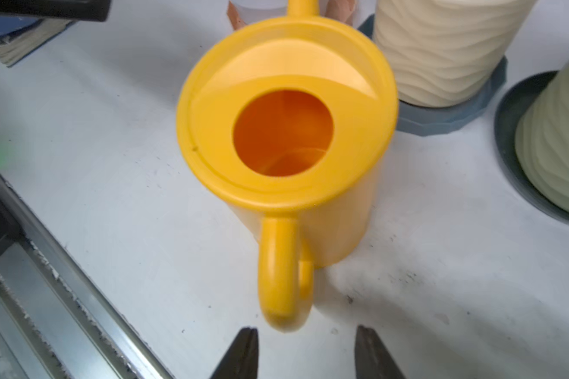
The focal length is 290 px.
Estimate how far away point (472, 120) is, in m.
0.239
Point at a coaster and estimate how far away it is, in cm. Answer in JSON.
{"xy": [518, 99], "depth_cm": 23.8}
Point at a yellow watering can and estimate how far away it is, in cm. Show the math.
Position in the image: (270, 85)
Edges: (188, 165), (394, 81)
Apparent size = sqrt((394 - 188)^2 + (165 - 81)^2) = 222 px
Real size ≈ 8.7 cm
Depth = focal length * real size / apparent size = 290 * 8.7 / 222 = 11.4 cm
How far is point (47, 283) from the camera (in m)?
0.226
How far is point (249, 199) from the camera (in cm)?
10.3
